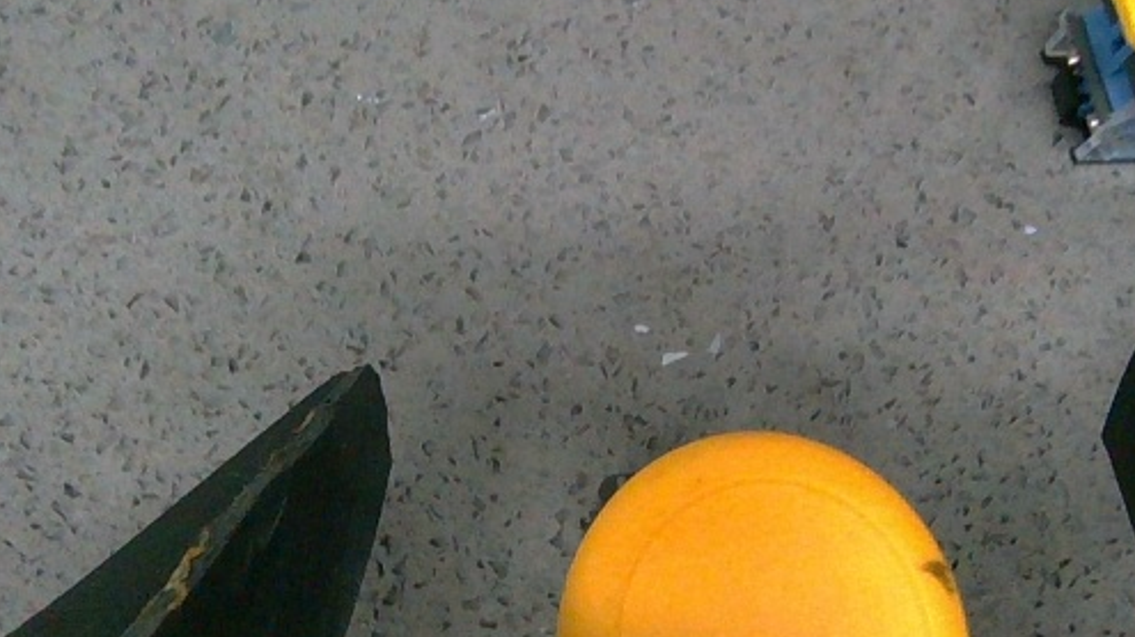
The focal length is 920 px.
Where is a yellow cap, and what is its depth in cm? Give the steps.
Position in the image: (760, 590)
Endpoints: (567, 583), (952, 583)
Span in pixels = 952 − 567 = 385 px
Physical span ≈ 3.6 cm
Depth = focal length × physical span ÷ span in pixels = 920 × 3.6 ÷ 385 = 8.6 cm
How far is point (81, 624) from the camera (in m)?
0.064
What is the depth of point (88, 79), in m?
0.182
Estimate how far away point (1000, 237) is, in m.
0.185
